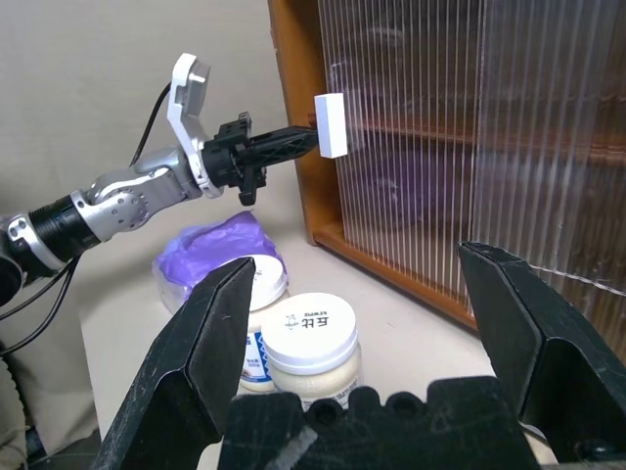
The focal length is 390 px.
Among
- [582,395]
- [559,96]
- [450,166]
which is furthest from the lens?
[450,166]

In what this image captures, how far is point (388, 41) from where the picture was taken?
0.967 ft

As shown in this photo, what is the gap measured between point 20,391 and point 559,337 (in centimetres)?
133.3

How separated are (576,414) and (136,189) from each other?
1.196ft

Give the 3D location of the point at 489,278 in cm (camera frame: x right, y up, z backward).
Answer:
(4.2, -1.1, -8.9)

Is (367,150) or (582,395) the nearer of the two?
(582,395)

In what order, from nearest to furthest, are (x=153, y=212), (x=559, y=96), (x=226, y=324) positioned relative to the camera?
(x=226, y=324), (x=559, y=96), (x=153, y=212)

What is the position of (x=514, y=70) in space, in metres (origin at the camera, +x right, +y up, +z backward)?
(0.124, 0.098, -0.227)

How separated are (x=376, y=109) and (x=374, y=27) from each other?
6.3cm

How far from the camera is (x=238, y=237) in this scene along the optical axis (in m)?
0.369

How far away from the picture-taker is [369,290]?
1.277 feet

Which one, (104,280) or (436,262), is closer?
(436,262)

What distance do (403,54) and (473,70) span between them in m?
0.062

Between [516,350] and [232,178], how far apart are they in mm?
335

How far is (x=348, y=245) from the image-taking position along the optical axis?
1.391 feet

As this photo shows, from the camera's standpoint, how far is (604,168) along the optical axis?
204mm

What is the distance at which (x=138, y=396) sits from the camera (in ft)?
0.206

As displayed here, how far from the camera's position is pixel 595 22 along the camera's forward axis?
18.9 cm

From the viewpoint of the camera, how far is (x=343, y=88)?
353 mm

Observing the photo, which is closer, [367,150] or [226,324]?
[226,324]

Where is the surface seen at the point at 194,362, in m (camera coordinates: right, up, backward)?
(-0.020, -0.023, -0.068)

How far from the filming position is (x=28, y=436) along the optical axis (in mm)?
1036
